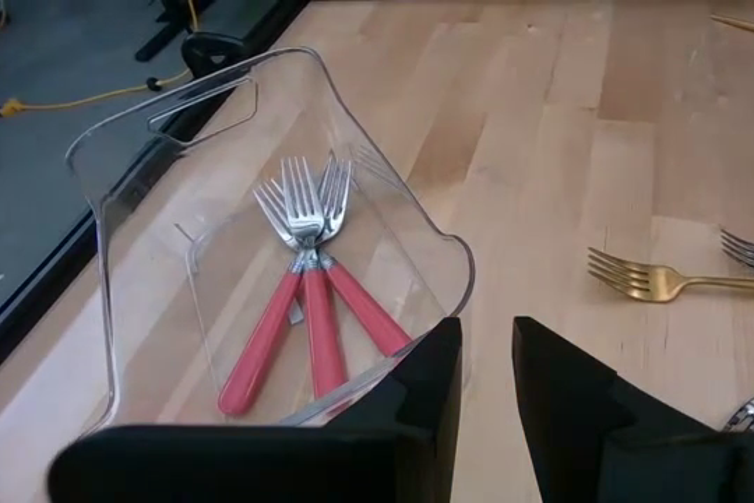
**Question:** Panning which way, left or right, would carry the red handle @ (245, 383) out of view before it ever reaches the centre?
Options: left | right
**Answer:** right

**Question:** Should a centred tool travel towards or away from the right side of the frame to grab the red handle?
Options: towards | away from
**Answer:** away from

